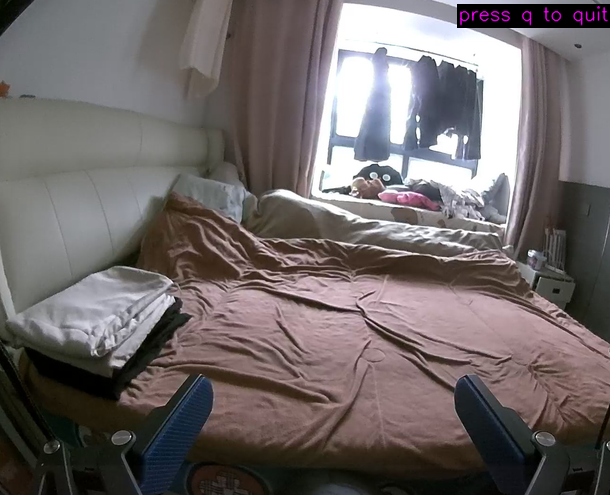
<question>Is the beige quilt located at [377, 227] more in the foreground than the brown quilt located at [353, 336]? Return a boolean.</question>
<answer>False</answer>
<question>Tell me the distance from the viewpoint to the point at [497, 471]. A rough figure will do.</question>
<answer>56mm</answer>
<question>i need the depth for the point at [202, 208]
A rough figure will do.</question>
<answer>1193mm</answer>
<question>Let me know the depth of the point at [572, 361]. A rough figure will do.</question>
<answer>481mm</answer>
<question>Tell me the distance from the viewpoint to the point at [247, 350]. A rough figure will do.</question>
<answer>540mm</answer>
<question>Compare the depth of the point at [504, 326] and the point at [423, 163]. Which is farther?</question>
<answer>The point at [423, 163]</answer>
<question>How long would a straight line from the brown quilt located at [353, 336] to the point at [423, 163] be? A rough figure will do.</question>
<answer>2339mm</answer>
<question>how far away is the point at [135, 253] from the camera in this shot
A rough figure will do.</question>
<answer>1064mm</answer>
